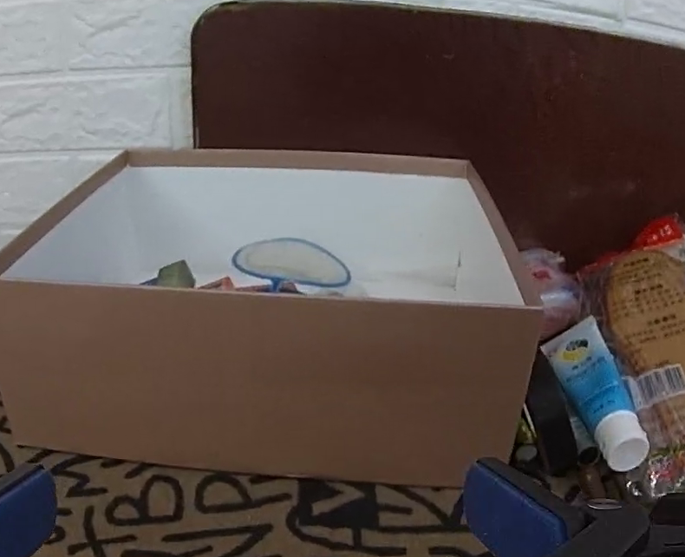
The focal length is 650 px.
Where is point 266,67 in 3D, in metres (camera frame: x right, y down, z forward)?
(-0.061, -0.179, 0.525)

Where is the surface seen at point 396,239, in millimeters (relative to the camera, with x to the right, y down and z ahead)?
(49, -34, 579)

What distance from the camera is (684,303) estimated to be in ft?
1.407

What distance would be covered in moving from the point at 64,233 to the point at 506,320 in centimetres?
30.8

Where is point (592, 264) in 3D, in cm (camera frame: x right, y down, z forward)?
(22.0, -1.4, 54.1)

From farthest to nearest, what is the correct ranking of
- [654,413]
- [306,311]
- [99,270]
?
1. [99,270]
2. [654,413]
3. [306,311]

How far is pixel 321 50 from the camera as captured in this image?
0.519m

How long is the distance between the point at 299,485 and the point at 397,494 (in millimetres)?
57

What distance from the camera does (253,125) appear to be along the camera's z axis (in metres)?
0.547

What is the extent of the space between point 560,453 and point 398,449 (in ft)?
0.317

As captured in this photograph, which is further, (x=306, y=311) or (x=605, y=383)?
(x=605, y=383)

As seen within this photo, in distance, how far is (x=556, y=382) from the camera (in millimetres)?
354

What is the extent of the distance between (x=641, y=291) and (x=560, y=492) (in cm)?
18.0

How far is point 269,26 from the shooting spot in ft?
1.675

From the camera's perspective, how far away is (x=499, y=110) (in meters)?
0.536

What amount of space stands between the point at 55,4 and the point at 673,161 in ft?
1.910

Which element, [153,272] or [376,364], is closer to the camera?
[376,364]

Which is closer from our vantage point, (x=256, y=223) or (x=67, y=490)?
(x=67, y=490)

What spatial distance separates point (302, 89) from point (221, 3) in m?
0.102

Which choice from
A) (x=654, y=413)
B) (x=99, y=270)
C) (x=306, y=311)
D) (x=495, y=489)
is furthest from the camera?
(x=99, y=270)

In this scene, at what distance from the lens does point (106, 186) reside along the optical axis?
0.508 m

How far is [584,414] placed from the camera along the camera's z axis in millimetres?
387

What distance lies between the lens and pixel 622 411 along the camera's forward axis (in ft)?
1.189
